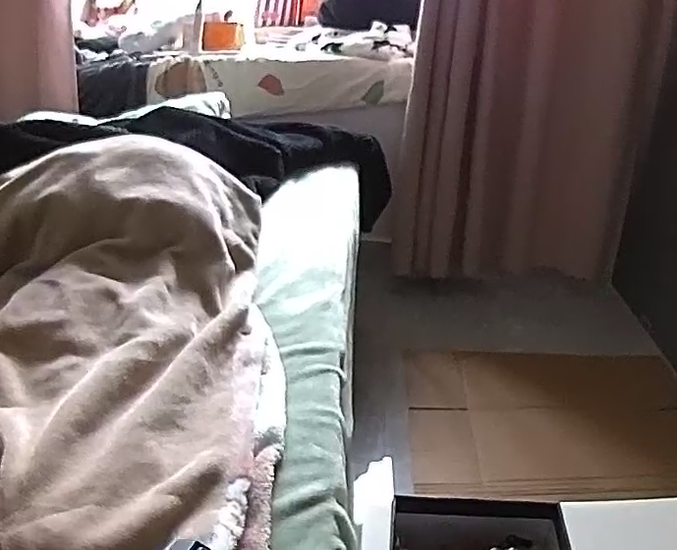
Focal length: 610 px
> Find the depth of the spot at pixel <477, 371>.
1.378 m or so.
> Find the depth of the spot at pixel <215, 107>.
1.440 m or so.
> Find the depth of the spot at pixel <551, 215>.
1.693 m or so.
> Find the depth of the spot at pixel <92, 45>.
2.022 m or so.
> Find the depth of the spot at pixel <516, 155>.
1.618 m or so.
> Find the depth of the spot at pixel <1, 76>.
1.612 m or so.
